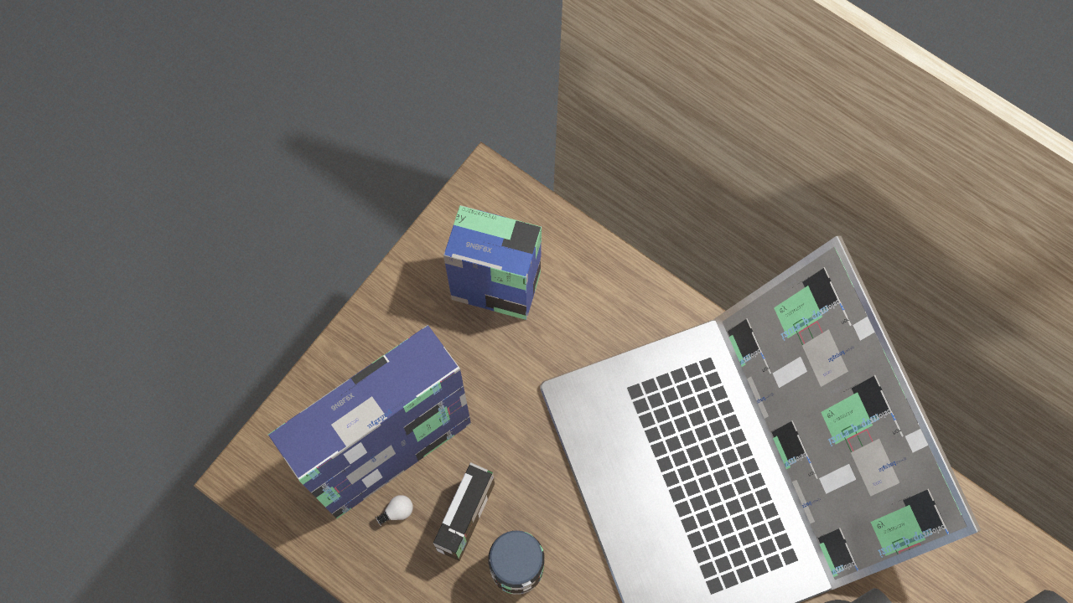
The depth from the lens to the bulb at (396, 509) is 1.5 meters.
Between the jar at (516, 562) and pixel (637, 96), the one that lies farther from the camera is pixel (637, 96).
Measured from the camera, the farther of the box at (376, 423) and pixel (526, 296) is pixel (526, 296).
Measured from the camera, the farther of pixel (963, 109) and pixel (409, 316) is pixel (409, 316).
